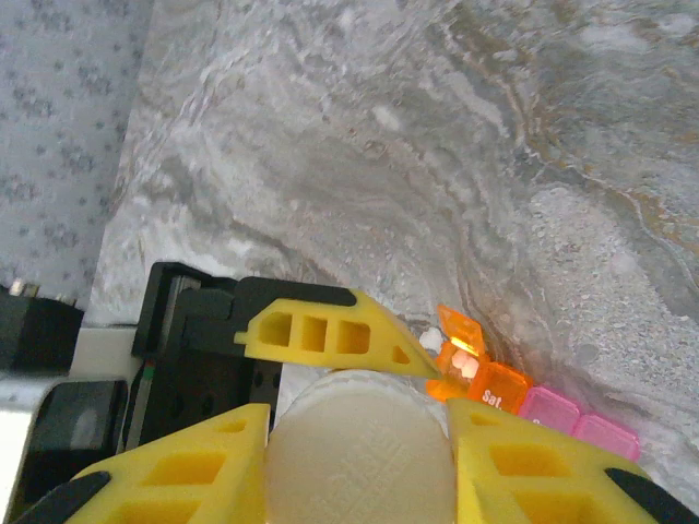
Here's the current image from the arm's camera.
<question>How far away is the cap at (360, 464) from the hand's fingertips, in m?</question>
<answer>0.017 m</answer>
